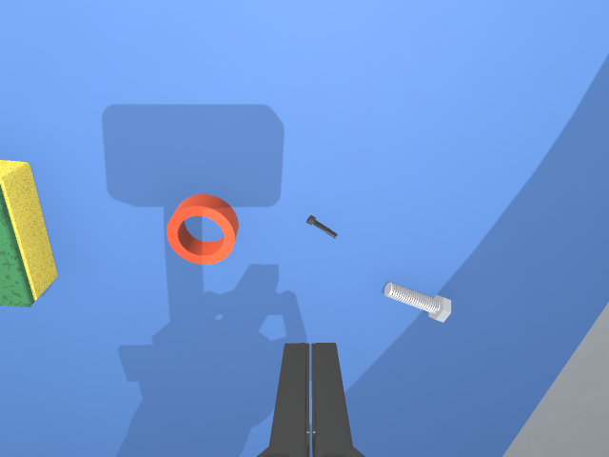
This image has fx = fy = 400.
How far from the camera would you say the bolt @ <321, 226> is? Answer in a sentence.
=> The depth is 29.1 cm.
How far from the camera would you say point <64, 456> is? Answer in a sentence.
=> The depth is 43.3 cm.
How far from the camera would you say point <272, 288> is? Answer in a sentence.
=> The depth is 32.4 cm.
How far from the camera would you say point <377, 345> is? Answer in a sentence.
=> The depth is 35.5 cm.
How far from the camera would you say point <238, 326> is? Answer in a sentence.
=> The depth is 34.3 cm.
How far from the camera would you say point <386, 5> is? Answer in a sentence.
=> The depth is 22.7 cm.
